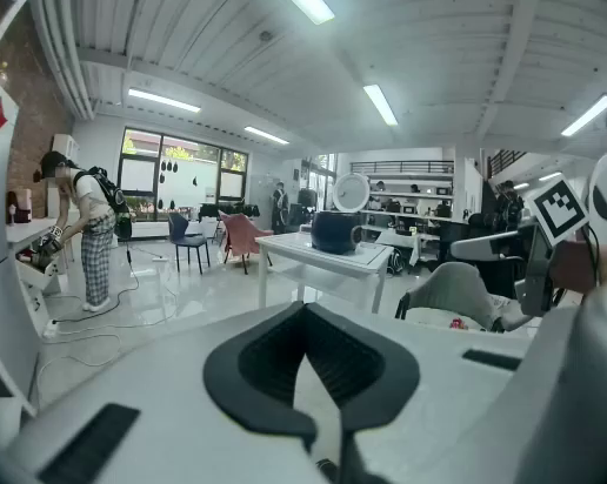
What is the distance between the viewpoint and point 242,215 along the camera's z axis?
89.78 inches

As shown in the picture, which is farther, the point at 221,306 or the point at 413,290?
the point at 221,306

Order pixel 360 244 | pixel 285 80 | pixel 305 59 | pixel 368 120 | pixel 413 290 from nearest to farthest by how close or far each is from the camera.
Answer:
pixel 413 290 < pixel 360 244 < pixel 305 59 < pixel 285 80 < pixel 368 120

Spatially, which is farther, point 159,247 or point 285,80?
point 159,247

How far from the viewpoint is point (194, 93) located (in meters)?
1.979

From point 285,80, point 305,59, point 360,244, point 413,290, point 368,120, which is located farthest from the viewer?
point 368,120

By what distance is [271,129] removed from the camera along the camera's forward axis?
3625mm

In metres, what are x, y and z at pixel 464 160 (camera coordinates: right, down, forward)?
(3.430, -1.619, 2.728)

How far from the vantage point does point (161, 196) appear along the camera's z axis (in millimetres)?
3604

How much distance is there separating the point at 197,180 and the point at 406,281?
5.283m

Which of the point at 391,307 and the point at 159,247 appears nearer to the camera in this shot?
the point at 391,307

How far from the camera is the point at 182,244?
2.086m

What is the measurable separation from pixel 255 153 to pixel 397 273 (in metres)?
5.119

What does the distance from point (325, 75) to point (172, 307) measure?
3380 millimetres

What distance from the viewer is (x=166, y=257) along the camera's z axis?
8.782ft

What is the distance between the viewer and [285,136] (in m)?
4.047

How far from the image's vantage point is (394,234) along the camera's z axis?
297.6 cm

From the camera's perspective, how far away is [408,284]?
8.121 feet

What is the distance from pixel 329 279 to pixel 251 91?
10.187 ft

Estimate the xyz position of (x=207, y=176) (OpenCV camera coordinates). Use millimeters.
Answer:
(-2680, -1756, 4353)

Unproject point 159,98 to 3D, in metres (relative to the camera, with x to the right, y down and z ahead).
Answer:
(-2.148, -2.026, 1.641)

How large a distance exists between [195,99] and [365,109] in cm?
306.0

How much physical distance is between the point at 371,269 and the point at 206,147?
5162 millimetres
